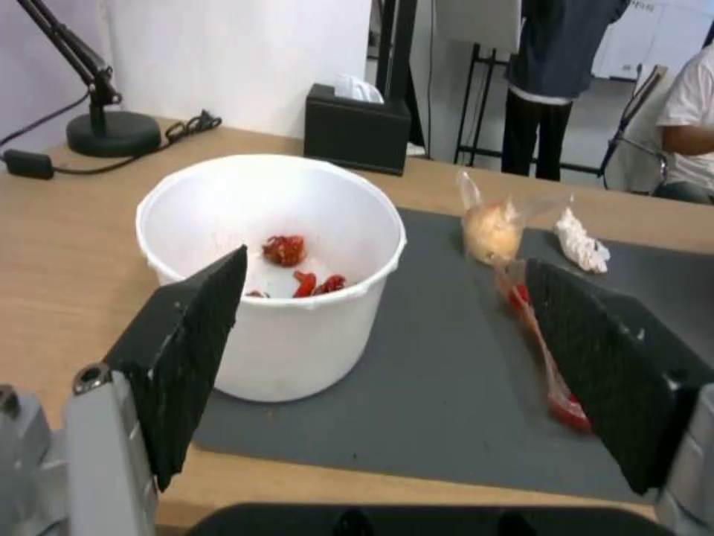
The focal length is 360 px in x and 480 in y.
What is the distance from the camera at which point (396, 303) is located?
1.398 feet

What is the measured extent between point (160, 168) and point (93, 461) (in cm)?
63.6

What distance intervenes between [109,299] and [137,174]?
0.273m

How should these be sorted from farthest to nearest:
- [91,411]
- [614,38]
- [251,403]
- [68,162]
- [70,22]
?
1. [614,38]
2. [70,22]
3. [68,162]
4. [251,403]
5. [91,411]

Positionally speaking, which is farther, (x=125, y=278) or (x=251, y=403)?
(x=125, y=278)

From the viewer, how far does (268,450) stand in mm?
278

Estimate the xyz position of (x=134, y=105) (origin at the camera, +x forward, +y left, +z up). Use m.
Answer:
(0.808, 0.498, 0.275)

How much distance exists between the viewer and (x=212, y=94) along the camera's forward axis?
0.797 m

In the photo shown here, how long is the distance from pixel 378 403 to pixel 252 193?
0.234m

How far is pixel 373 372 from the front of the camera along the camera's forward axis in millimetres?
346

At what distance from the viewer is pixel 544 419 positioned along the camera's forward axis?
33.2 cm

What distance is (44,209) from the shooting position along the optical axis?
475 millimetres

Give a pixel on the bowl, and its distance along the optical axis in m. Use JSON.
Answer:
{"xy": [272, 222], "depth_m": 0.444}

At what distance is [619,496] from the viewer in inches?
11.24

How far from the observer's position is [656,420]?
76mm

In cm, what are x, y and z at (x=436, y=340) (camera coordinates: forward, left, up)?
(38.9, -8.6, -5.7)

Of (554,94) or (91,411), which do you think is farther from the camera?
(554,94)

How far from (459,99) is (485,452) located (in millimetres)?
2905
